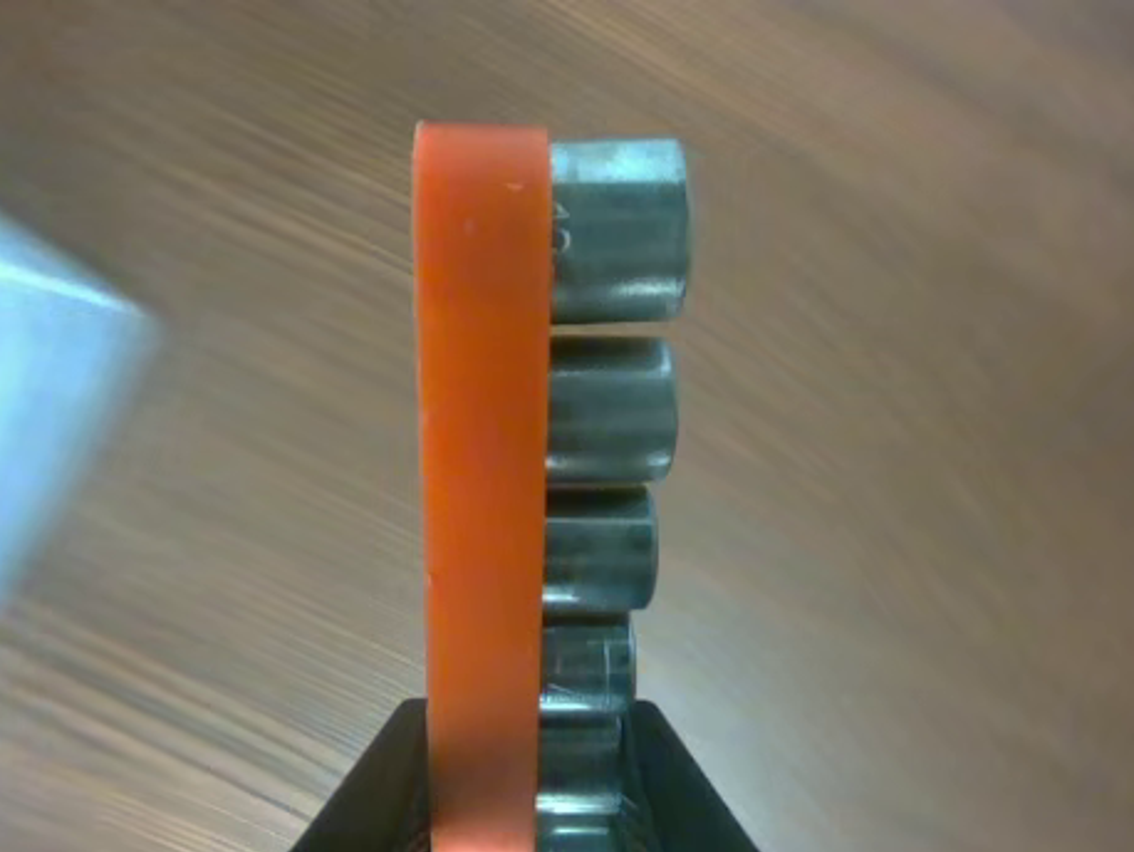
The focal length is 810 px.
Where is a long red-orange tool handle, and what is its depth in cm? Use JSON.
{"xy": [481, 164], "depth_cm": 6.5}
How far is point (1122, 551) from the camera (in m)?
0.28
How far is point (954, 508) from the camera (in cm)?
27.0
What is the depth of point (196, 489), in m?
0.26
